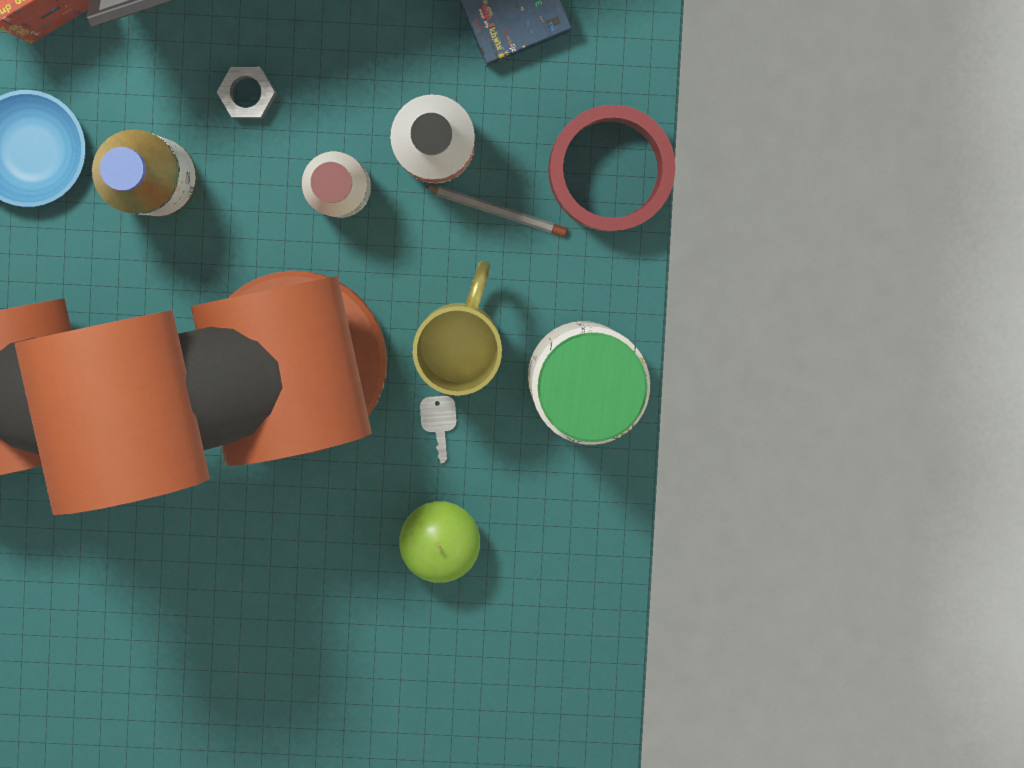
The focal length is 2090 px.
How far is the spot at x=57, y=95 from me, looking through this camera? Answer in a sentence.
It's about 1.62 m away.
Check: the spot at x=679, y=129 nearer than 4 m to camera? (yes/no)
Yes.
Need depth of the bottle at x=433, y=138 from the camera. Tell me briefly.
1.49 m, roughly.
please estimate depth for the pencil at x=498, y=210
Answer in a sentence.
It's 1.63 m away.
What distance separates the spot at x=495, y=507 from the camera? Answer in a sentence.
The spot at x=495, y=507 sits about 1.65 m away.
